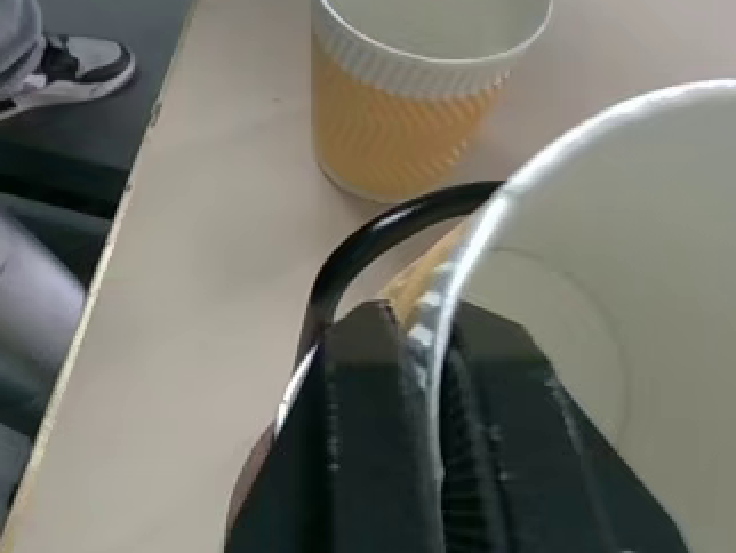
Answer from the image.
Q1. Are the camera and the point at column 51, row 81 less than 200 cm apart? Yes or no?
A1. yes

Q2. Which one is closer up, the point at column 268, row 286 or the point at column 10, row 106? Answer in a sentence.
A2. Between the point at column 268, row 286 and the point at column 10, row 106, the one more in the foreground is the point at column 268, row 286.

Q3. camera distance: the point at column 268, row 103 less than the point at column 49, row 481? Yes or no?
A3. no

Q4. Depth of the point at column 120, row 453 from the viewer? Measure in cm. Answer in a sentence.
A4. The depth at the point at column 120, row 453 is 26.2 cm.

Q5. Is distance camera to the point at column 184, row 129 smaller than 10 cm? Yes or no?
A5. no

